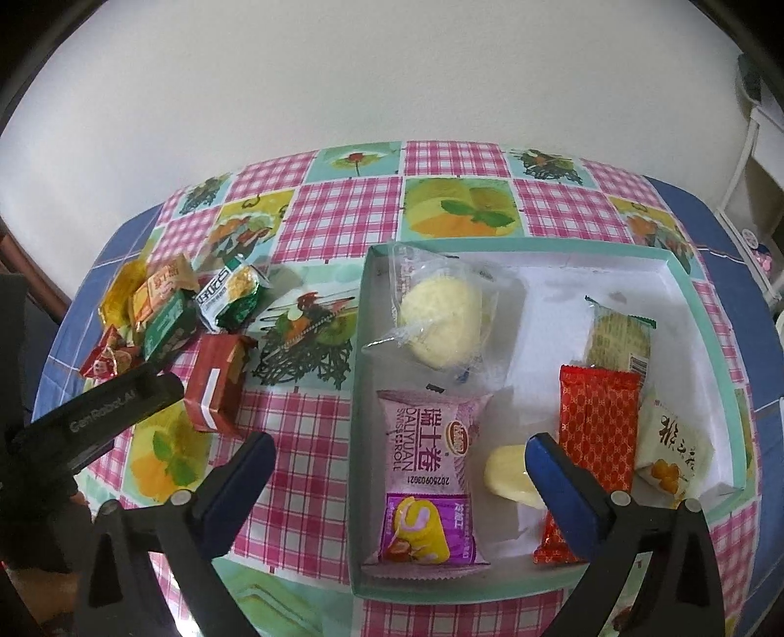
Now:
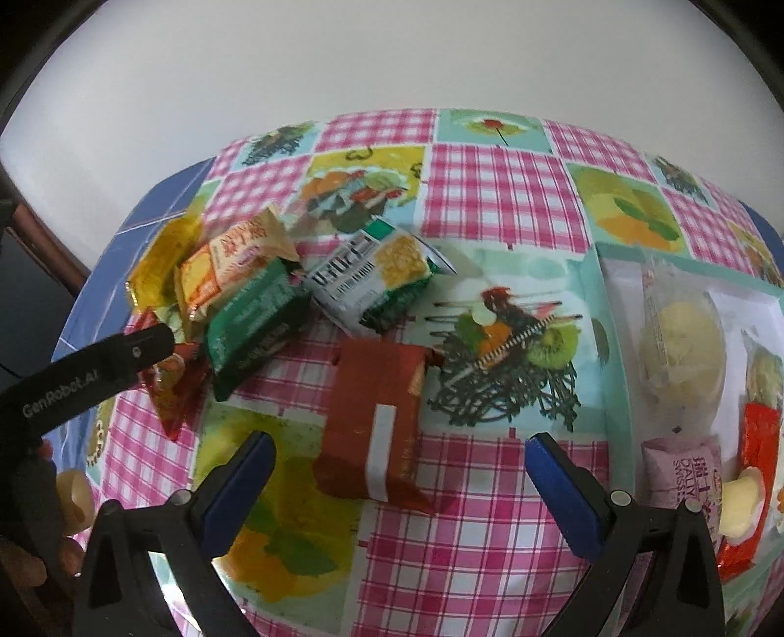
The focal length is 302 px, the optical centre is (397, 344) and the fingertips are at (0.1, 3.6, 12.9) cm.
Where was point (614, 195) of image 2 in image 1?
[443, 198]
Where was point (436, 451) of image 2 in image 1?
[251, 401]
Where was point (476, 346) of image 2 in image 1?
[285, 334]
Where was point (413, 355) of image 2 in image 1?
[234, 339]
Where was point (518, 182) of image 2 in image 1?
[352, 207]
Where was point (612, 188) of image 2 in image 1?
[445, 192]
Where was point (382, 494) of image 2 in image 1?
[213, 425]
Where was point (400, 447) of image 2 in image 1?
[217, 392]
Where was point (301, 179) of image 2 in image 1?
[212, 226]
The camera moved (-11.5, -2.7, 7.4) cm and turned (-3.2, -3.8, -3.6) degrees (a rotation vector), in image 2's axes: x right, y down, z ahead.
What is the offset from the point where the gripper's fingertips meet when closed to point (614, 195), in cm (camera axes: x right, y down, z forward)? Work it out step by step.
Match in image 1: (443, 198)
Lens distortion: too large to triangulate
Depth ≈ 18.8 cm
Right of the camera ≈ 18.9 cm
Down from the camera ≈ -13.0 cm
From the fingertips = (right, down, depth) - fingertips = (18.9, -13.0, 18.8) - (0.1, 3.6, 12.9) = (18.8, -16.6, 5.9) cm
Would closing now pinch that exact spot? no
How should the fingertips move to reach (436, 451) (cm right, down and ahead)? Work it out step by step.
Match in image 1: (251, 401)
Lens distortion: too large to triangulate
Depth ≈ 13.8 cm
Right of the camera ≈ 1.9 cm
Down from the camera ≈ 5.2 cm
From the fingertips = (right, down, depth) - fingertips = (1.9, 5.2, 13.8) - (0.1, 3.6, 12.9) = (1.8, 1.6, 0.9) cm
Would closing now pinch that exact spot? maybe
